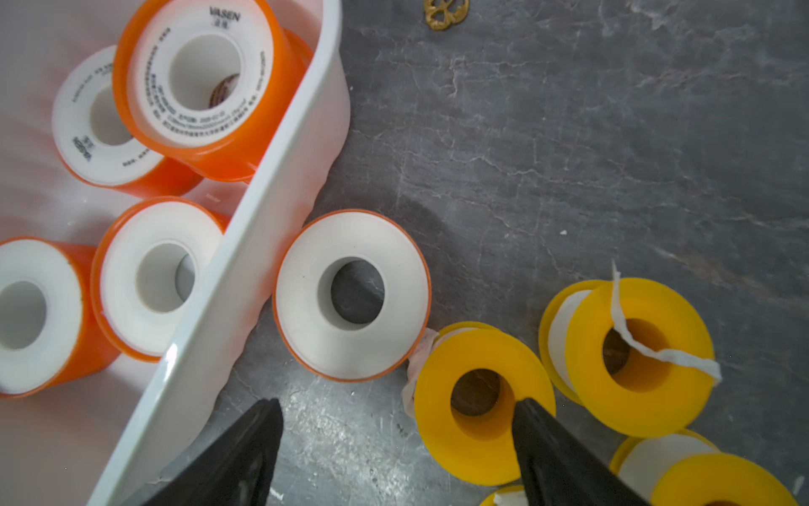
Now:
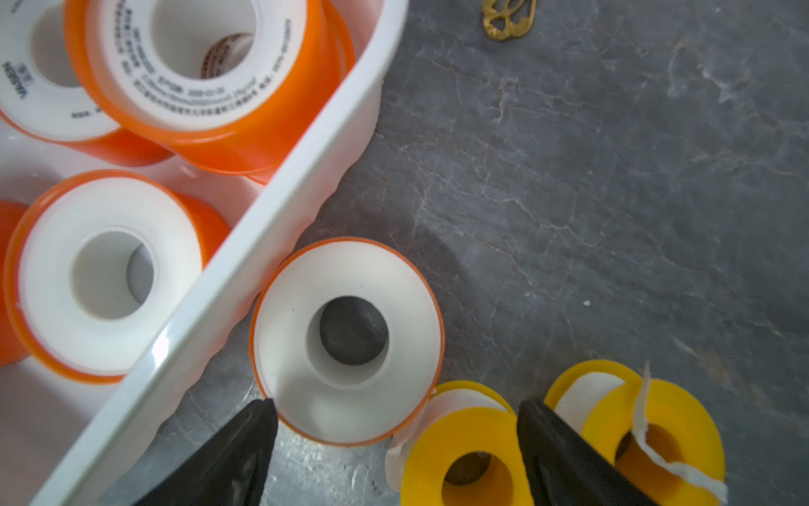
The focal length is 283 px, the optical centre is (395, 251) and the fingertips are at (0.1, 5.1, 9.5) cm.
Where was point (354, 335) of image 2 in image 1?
[362, 301]
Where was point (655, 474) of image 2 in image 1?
[648, 365]
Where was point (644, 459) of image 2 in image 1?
[636, 355]
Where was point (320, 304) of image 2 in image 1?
[324, 268]
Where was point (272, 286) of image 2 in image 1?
[284, 262]
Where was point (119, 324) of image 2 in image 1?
[172, 315]
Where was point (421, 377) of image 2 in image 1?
[416, 312]
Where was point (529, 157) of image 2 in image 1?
[487, 118]
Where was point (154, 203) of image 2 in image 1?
[190, 217]
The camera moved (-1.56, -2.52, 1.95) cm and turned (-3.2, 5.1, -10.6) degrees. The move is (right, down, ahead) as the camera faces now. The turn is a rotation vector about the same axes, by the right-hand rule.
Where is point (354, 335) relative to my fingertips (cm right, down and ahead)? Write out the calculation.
In image 1: (362, 301)
Lens distortion: small
Without the rotation = (362, 301) rotated by (3.2, -5.1, 10.6) degrees = (329, 276)
Shift in y = 276 − 335 = -59 px
Pixels from centre = 276 − 251 = 25 px
Depth = (focal length × move down − pixels from centre × move ahead) ÷ shift = (283 × (-2.52) − 25 × 1.95) ÷ (-59) = (-713.16 − 48.75) ÷ (-59) = -761.91 ÷ (-59) = 12.9 cm
Right of the camera ≈ -1.9 cm
Down from the camera ≈ 3.6 cm
From the fingertips = (right, down, depth) − fingertips = (-1.9, 3.6, 12.9) − (0.1, 5.1, 9.5) = (-2.0, -1.5, 3.4) cm
If I closed now, would that point be between the fingertips? no
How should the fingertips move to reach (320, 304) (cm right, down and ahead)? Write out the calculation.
In image 1: (324, 268)
Lens distortion: small
Without the rotation = (324, 268) rotated by (3.2, -5.1, 10.6) degrees = (296, 236)
Shift in y = 236 − 304 = -68 px
Pixels from centre = 236 − 251 = -15 px
Depth = (focal length × move down − pixels from centre × move ahead) ÷ shift = (283 × (-2.52) − (-15) × 1.95) ÷ (-68) = (-713.16 − (-29.25)) ÷ (-68) = -683.91 ÷ (-68) = 10.1 cm
Right of the camera ≈ -2.7 cm
Down from the camera ≈ 1.7 cm
From the fingertips = (right, down, depth) − fingertips = (-2.7, 1.7, 10.1) − (0.1, 5.1, 9.5) = (-2.8, -3.4, 0.6) cm
If I closed now, would that point be between the fingertips? no
